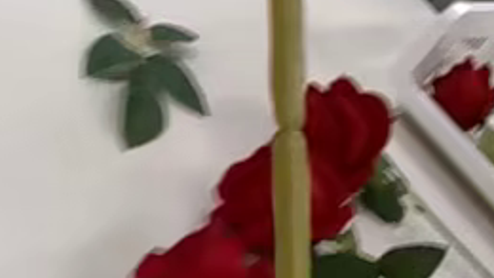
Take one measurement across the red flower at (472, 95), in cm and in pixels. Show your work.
Real span ≈ 6.6 cm
Edge pixels: (447, 70), (490, 113)
Span in the image = √((490 - 447)² + (113 - 70)²) = 61 px
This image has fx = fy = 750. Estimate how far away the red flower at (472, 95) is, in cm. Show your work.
Distance = focal length × real span / span in the image = 750 × 6.6 / 61 = 81.1 cm
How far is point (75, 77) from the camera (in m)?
0.48
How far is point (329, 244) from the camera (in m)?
0.46
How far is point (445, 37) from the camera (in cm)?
74.8
